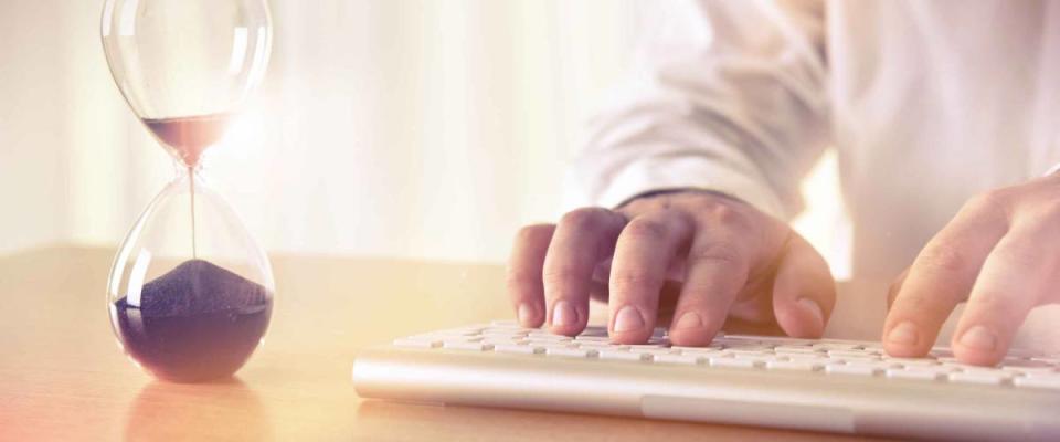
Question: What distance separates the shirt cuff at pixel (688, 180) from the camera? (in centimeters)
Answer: about 85.4 centimetres

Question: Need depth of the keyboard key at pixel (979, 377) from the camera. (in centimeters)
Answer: about 54.1 centimetres

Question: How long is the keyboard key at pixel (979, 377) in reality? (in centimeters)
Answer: about 1.6 centimetres

